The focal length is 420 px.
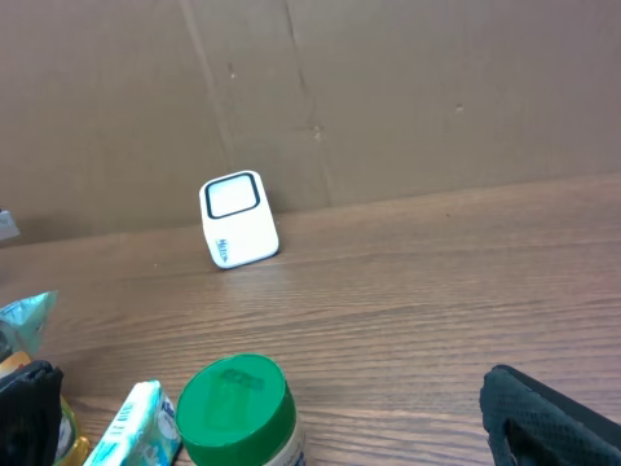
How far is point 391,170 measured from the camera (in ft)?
2.015

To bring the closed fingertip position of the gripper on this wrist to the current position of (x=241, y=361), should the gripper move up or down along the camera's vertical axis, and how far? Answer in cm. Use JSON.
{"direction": "down", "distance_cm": 4.5}

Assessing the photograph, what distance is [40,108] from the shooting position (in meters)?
0.704

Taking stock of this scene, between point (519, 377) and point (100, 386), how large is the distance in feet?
1.343

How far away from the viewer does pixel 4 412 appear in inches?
2.83

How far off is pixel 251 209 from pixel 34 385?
0.464 metres

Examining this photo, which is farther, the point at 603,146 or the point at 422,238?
the point at 603,146

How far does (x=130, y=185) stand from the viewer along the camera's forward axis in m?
0.738

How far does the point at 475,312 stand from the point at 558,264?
10.5 cm

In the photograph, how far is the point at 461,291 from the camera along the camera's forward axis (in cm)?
40.8

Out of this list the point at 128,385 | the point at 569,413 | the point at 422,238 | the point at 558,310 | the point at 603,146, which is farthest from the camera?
the point at 603,146

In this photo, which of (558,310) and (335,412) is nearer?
(335,412)

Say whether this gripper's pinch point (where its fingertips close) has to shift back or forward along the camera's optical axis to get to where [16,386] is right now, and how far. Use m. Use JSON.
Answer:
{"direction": "back", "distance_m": 0.019}

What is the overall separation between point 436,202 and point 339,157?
0.495 feet

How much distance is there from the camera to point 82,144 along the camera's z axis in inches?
28.34

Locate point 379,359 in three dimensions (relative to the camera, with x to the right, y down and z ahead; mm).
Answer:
(57, 104, 352)

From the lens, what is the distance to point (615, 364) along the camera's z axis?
11.92 inches

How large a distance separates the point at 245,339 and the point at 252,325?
22mm

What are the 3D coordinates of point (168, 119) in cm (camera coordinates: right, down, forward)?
(-22.5, -18.0, 65.0)

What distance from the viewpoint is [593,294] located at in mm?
368

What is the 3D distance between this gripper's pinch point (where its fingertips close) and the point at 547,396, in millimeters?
52

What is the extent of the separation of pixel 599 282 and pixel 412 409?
0.695ft

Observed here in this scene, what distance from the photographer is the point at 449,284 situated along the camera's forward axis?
0.422 m

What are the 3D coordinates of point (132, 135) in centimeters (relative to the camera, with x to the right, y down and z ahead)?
(-29.8, -16.4, 68.2)

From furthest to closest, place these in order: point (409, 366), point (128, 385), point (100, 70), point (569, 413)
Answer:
point (100, 70)
point (128, 385)
point (409, 366)
point (569, 413)

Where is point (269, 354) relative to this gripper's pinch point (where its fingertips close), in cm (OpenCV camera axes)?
(-3.1, 7.7, 29.1)

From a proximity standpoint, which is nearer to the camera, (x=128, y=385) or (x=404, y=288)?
(x=128, y=385)
